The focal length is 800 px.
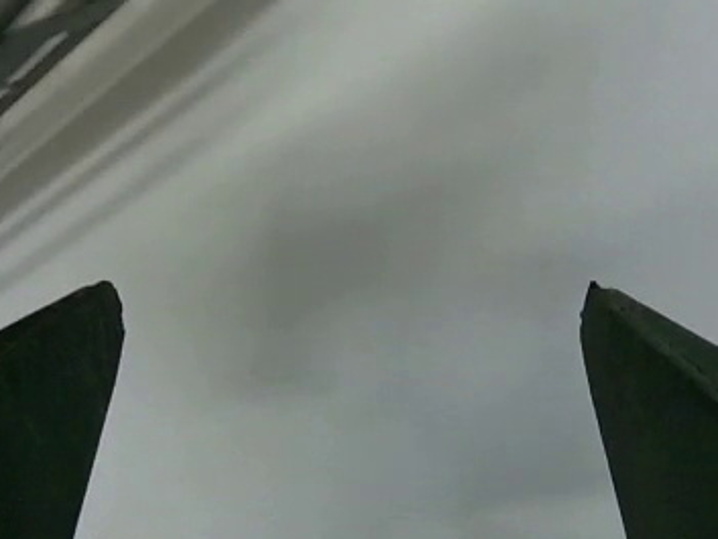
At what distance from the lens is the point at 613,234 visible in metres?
0.19

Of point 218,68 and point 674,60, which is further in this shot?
point 218,68

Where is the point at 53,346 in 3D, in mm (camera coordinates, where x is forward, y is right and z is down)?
(125, -47, 12)

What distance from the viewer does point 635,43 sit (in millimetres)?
173

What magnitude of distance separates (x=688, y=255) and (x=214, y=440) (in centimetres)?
17.1

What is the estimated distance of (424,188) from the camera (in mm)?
210

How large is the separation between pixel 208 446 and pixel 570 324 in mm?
141

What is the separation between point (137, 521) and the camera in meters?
0.32

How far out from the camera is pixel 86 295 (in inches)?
5.66

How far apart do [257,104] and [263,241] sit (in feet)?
0.14

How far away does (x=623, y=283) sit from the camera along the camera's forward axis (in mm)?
198

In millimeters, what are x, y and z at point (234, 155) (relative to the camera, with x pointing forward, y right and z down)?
(231, -36, -33)

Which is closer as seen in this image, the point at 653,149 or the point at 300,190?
the point at 653,149

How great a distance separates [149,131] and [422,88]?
8.9 cm

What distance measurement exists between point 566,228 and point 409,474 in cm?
9.8

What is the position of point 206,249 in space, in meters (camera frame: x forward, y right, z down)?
(0.250, -0.047, -0.007)

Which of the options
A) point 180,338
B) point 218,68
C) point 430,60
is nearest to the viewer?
point 430,60

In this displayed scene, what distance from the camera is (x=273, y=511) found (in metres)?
0.28

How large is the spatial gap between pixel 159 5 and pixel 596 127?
0.11 metres

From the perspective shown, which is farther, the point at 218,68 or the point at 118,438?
the point at 118,438

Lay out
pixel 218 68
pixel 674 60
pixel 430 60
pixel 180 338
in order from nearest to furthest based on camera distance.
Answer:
pixel 674 60
pixel 430 60
pixel 218 68
pixel 180 338

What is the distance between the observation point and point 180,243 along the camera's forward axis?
253 mm

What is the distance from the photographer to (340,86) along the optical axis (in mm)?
208
